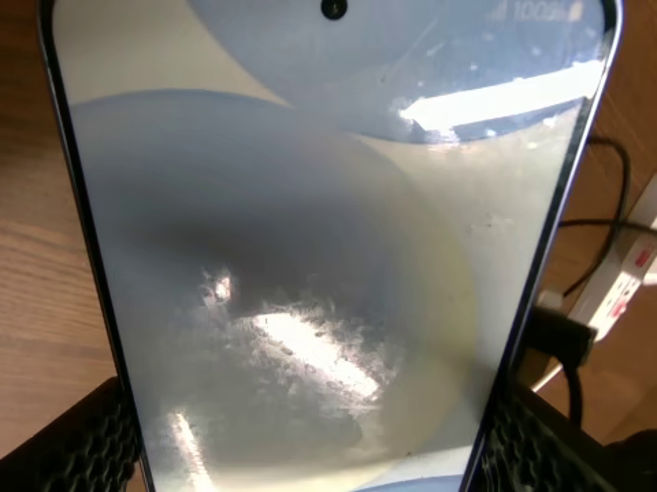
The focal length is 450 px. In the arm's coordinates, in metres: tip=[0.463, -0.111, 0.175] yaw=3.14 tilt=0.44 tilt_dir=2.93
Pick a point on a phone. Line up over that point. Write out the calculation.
Phone: pixel (325, 144)
Spot straight below the gripper: (292, 404)
Offset right in the image ≈ 0.003 m
Offset up in the image ≈ 0.058 m
Image right, in the arm's axes = (cos(yaw), sin(yaw)) = (cos(3.14), sin(3.14)) = (-1.000, 0.002)
Image up, in the arm's axes = (-sin(yaw), cos(yaw)) = (-0.002, -1.000)
Move = offset right · image right + offset up · image up = 0.003 · (-1.000, 0.002) + 0.058 · (-0.002, -1.000) = (-0.003, -0.058) m
New position = tip + move = (0.463, -0.111) + (-0.003, -0.058) = (0.460, -0.169) m
Distance to move = √((-0.003)² + (-0.058)²) = 0.058 m
Lined up before moving (within 0.02 m)? 0.058 ≥ 0.02, so no
